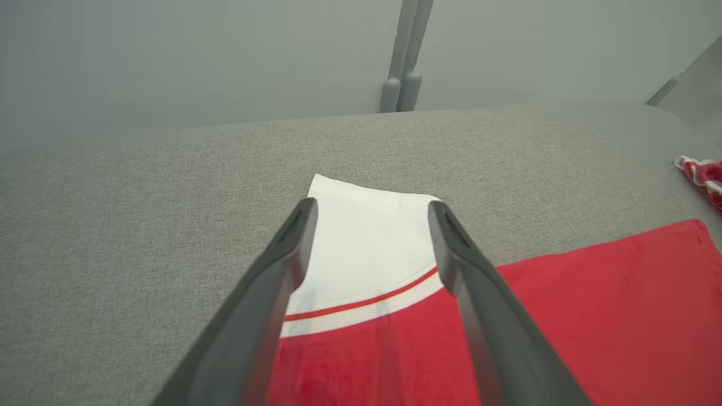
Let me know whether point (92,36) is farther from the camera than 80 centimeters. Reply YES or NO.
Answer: NO
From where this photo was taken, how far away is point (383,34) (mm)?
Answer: 495
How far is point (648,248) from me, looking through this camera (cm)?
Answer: 22.6
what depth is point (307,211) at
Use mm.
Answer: 95
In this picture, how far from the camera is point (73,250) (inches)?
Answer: 7.2
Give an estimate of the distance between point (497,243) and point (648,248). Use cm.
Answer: 13.9
